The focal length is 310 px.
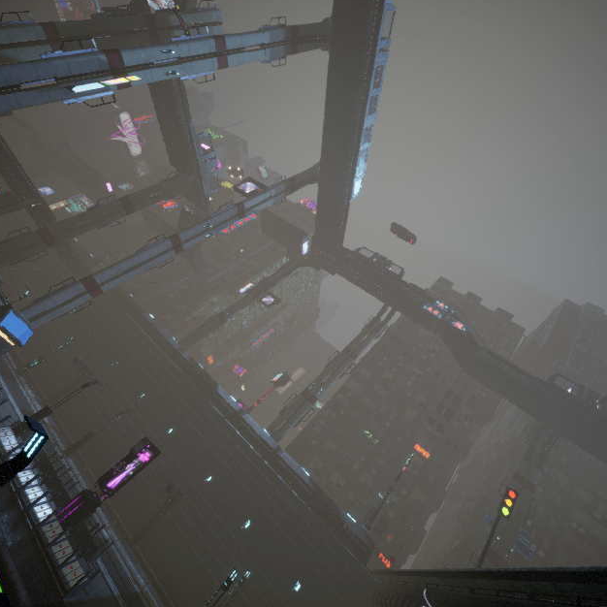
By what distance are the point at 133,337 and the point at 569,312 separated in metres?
77.4

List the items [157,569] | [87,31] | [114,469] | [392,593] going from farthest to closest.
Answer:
1. [87,31]
2. [157,569]
3. [392,593]
4. [114,469]

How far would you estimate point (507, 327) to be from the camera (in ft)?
191

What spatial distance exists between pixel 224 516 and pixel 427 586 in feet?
60.9

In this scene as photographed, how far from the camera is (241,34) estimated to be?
27.1m

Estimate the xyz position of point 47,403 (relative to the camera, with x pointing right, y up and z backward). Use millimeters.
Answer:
(-27325, -10735, -33208)

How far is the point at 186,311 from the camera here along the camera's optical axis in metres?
57.5

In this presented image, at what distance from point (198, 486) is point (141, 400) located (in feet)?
38.3

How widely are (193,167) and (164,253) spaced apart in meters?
17.5

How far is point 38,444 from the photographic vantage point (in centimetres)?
611

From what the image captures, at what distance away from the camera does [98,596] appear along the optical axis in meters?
16.2

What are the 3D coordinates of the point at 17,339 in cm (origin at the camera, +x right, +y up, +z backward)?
(-1915, -244, -2086)

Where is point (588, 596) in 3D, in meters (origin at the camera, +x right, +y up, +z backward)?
(7.22, -7.44, -7.80)

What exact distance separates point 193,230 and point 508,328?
188ft

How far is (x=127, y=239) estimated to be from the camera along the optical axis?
6934 cm

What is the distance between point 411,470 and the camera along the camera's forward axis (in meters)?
40.0

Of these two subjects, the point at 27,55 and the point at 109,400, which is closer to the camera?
the point at 27,55

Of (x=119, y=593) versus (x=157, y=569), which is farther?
(x=157, y=569)

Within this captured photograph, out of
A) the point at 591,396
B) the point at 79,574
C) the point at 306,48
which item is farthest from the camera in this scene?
the point at 591,396

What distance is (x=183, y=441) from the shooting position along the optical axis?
32.1 metres

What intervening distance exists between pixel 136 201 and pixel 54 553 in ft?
115

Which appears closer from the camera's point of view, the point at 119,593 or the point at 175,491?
the point at 119,593

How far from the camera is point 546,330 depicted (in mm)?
61470
